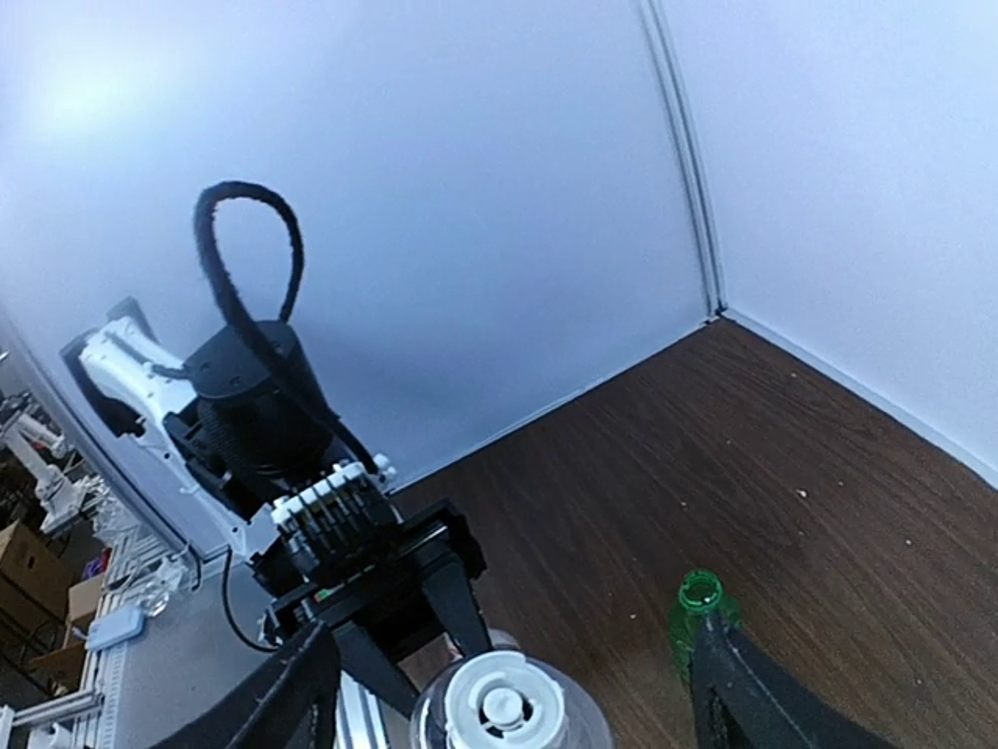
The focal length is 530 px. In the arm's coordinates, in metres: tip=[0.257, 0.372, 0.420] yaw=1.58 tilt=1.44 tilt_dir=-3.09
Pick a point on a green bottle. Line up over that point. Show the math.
Green bottle: pixel (702, 596)
Going straight down, the gripper lands at: (559, 714)
Error right in the picture: about 0.063 m
Error up in the picture: about 0.156 m
Picture right, in the arm's axes = (cos(yaw), sin(yaw)) = (cos(1.58), sin(1.58)) = (-0.009, 1.000)
Picture up, in the arm's axes = (-sin(yaw), cos(yaw)) = (-1.000, -0.009)
Move = error right * picture right + error up * picture up = 0.063 * (-0.009, 1.000) + 0.156 * (-1.000, -0.009) = (-0.157, 0.062) m
Goal = tip + move = (0.257, 0.372) + (-0.157, 0.062) = (0.100, 0.434) m
Length of the move = sqrt((-0.157)^2 + 0.062^2) = 0.169 m
Lined up already (within 0.02 m)? 0.169 >= 0.02, so no
